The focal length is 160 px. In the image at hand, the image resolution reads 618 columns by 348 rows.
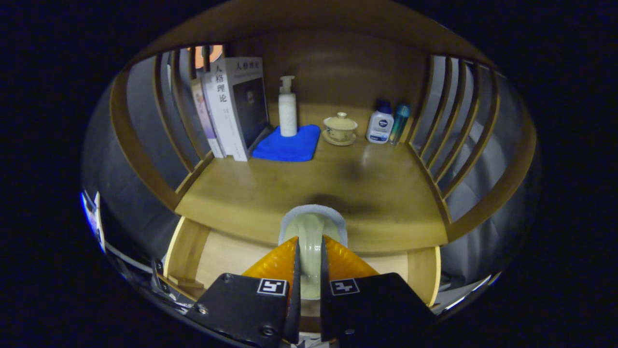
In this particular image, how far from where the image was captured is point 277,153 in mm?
327

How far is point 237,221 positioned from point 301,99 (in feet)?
1.155

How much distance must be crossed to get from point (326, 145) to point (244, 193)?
0.773 ft

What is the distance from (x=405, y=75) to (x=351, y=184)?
0.350 metres

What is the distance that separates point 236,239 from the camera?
0.305 meters

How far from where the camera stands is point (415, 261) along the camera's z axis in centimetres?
22.8

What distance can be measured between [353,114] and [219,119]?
0.325 meters

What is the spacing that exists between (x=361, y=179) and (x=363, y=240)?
13.9 cm

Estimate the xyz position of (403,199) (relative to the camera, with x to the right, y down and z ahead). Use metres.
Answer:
(0.168, 0.050, 0.251)

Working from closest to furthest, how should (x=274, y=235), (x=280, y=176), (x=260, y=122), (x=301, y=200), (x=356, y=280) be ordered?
1. (x=356, y=280)
2. (x=274, y=235)
3. (x=301, y=200)
4. (x=280, y=176)
5. (x=260, y=122)

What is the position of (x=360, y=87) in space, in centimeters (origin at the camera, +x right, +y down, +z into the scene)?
(11.6, -25.2, 31.2)

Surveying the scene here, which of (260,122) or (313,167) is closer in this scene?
(313,167)

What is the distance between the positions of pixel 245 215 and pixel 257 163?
14.4cm

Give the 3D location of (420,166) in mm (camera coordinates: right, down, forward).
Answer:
(265, -25, 319)

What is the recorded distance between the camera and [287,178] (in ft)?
0.955

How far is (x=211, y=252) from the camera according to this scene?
0.873ft

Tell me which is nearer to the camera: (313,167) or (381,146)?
(313,167)

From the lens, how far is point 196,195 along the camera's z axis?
24.7cm

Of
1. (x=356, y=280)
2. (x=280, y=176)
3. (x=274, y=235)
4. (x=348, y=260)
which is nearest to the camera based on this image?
(x=356, y=280)

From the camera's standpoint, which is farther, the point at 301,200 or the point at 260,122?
the point at 260,122

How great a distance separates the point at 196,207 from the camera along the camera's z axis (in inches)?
8.91

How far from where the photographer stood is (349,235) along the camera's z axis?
0.203m

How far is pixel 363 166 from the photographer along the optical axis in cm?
32.3
